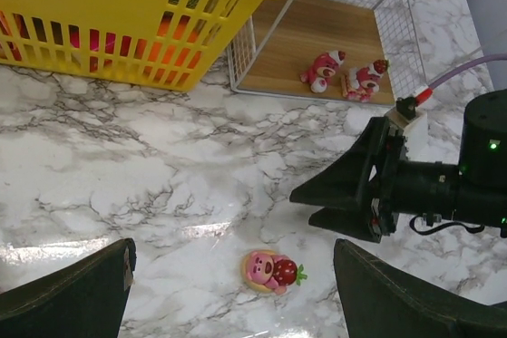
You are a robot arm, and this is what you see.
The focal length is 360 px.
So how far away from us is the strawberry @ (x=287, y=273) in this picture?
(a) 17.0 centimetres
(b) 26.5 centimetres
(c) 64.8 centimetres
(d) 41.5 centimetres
(d) 41.5 centimetres
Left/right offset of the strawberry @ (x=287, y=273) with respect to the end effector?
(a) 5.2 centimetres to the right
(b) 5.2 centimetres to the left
(a) 5.2 centimetres to the right
